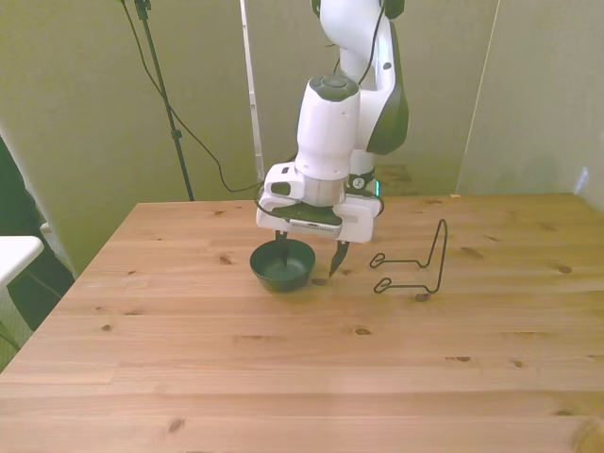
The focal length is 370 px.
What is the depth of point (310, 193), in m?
0.56
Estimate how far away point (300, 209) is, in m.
0.61
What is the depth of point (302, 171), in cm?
55.4
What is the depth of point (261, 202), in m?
0.60
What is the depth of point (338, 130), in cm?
50.1
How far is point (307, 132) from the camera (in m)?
0.52
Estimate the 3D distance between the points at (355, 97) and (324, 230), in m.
0.22
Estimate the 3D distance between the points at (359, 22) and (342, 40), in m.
0.05
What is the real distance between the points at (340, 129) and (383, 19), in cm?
28.0
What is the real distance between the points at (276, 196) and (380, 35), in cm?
33.1
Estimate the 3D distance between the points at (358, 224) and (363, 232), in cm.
1.9
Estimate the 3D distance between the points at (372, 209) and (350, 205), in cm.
3.5
